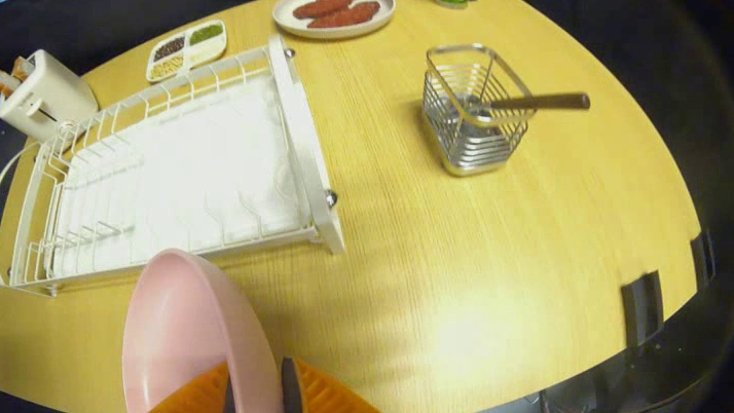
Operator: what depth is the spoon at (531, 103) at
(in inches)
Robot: Close to 8.6 in.
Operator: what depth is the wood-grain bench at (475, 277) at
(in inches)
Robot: Close to 11.3 in.
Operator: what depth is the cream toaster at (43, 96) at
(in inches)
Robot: Close to 11.8 in.
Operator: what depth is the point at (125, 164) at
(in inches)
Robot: Close to 14.2 in.
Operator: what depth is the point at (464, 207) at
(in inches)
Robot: Close to 12.5 in.
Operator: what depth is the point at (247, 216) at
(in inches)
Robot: Close to 12.5 in.
